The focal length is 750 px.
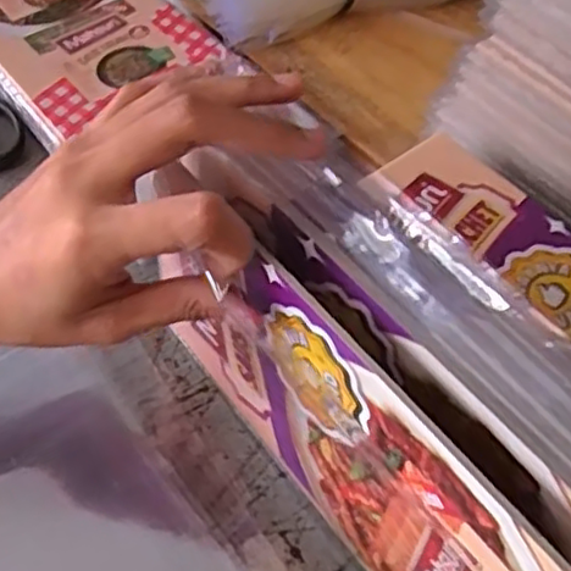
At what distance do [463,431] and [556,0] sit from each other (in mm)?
206

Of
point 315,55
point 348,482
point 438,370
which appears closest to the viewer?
point 438,370

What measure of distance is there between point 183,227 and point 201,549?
15.6 cm

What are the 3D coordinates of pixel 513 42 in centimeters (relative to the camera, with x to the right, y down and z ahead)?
(11.2, -12.0, 36.7)

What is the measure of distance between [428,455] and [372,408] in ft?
0.073

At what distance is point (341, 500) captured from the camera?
299 millimetres

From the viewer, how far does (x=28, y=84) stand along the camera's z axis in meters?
0.475

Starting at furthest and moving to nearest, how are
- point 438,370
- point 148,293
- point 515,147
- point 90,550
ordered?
point 515,147 > point 90,550 > point 148,293 > point 438,370

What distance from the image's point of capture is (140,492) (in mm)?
330

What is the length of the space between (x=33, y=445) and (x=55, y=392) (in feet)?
0.088

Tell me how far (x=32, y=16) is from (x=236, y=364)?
0.322m

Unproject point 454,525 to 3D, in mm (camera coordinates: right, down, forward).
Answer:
(48, 68, 231)

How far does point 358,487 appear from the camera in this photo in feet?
0.910

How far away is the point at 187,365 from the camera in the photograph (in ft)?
1.217

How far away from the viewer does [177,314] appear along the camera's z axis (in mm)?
255

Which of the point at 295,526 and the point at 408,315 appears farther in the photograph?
the point at 295,526

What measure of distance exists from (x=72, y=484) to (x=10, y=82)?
10.79 inches

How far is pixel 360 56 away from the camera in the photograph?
0.493m

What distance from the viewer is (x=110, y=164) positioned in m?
0.234

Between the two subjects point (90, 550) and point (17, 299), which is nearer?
point (17, 299)

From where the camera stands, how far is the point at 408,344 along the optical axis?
9.19 inches

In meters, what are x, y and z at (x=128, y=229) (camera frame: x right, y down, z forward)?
(-0.047, -0.017, 0.224)

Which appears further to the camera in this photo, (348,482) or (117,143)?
(348,482)
